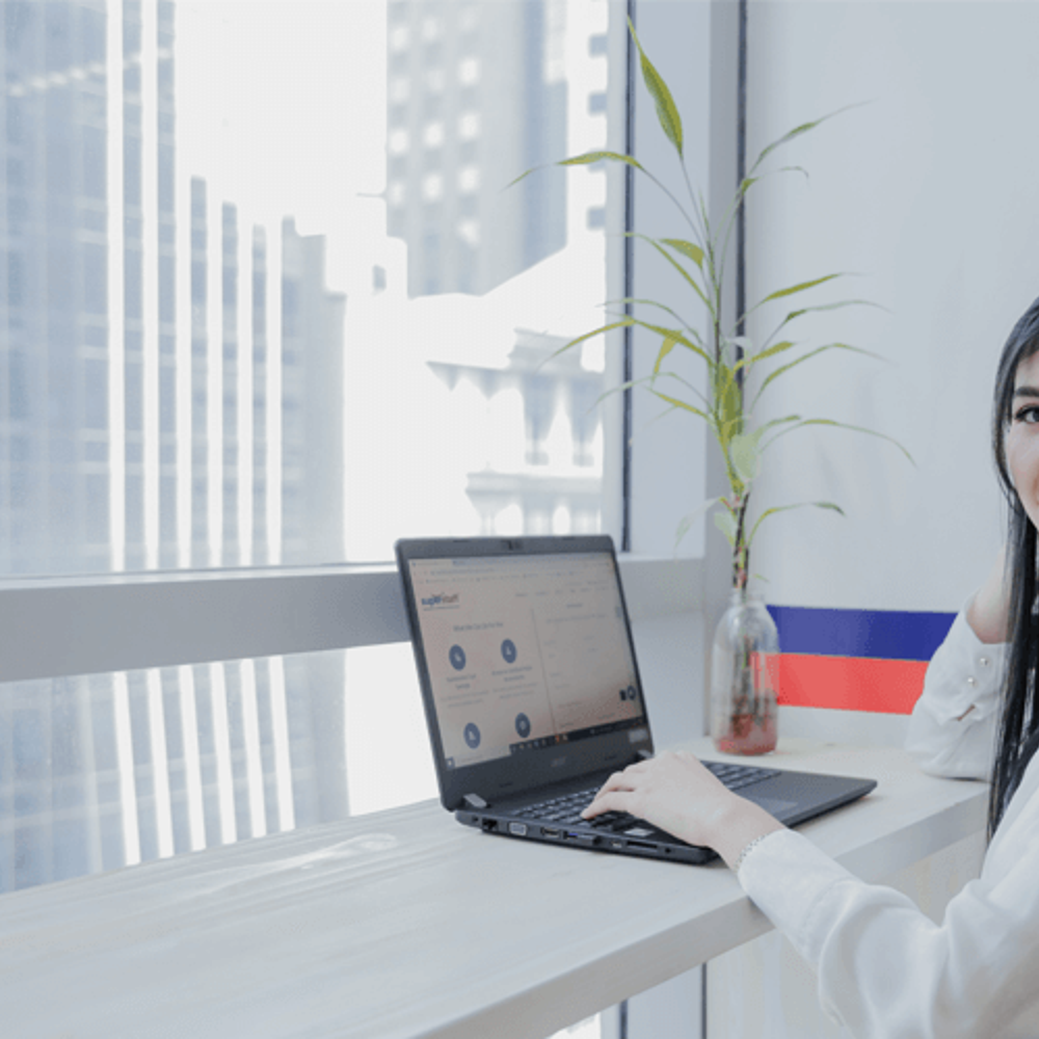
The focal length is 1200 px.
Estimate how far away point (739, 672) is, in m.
1.635
